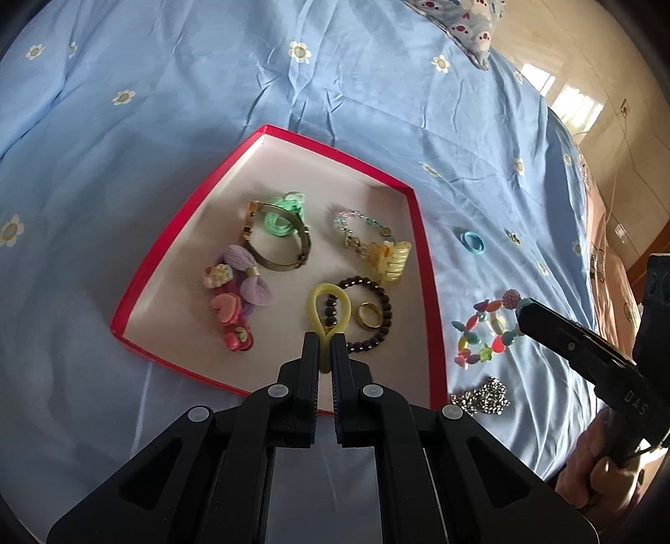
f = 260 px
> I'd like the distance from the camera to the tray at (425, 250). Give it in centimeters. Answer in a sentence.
The depth of the tray at (425, 250) is 24.2 centimeters.
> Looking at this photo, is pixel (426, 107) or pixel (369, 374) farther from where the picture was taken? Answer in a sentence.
In terms of distance to the camera, between pixel (426, 107) and pixel (369, 374) the larger belongs to pixel (426, 107).
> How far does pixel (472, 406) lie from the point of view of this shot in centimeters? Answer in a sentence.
The distance from the camera to pixel (472, 406) is 17.3 centimeters.
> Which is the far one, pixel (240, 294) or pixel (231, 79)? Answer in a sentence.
Given pixel (240, 294) and pixel (231, 79), the farther one from the lens is pixel (231, 79).
